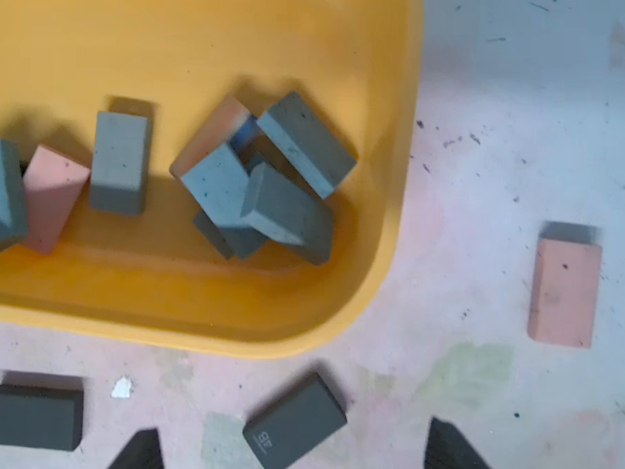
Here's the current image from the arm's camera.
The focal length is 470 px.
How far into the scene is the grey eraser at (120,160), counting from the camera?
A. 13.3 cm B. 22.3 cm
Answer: B
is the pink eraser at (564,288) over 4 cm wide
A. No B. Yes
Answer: A
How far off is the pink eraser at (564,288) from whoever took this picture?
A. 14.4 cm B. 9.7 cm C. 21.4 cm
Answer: C
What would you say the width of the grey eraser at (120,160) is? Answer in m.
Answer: 0.027 m
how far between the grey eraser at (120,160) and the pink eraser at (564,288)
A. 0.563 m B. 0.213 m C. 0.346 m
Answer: B
